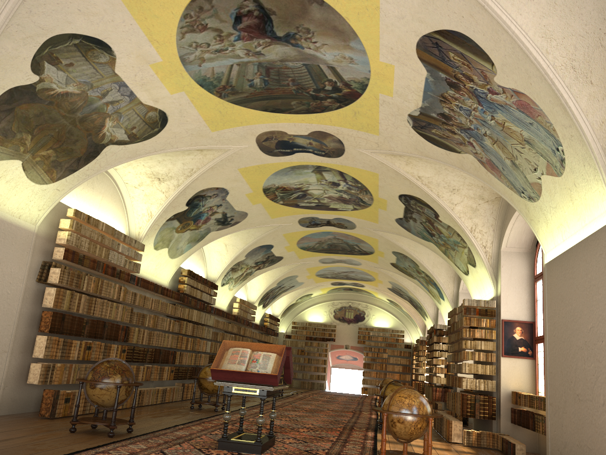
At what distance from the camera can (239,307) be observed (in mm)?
27578

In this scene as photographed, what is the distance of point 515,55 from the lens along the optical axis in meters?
7.52

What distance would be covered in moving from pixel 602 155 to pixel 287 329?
34803 mm

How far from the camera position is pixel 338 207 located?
19.7 metres

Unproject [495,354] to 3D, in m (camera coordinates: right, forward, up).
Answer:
(5.31, 14.46, -3.21)

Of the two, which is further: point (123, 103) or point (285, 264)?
point (285, 264)

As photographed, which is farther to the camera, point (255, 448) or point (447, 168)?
point (447, 168)

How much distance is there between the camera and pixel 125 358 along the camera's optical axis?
50.6 ft

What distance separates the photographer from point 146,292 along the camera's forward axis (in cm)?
1786

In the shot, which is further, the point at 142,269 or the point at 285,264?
the point at 285,264

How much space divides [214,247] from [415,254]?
8.79 metres

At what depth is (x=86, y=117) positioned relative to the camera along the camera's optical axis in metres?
11.1

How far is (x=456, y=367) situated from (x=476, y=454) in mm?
4020

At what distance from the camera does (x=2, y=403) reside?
11.4 metres

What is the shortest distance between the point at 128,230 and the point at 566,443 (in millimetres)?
13123

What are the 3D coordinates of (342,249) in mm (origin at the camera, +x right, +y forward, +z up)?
(2011, 26418, -559)

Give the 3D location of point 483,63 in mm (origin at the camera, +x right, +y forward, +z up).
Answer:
(2815, 8196, 2729)

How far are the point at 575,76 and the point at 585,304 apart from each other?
345 cm

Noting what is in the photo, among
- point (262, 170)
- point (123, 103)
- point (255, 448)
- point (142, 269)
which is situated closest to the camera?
point (255, 448)

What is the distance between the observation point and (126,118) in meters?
11.7

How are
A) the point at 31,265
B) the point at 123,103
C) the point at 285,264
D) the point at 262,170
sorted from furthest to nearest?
1. the point at 285,264
2. the point at 262,170
3. the point at 31,265
4. the point at 123,103

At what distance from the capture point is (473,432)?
1339 centimetres

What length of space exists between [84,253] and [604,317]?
11632mm
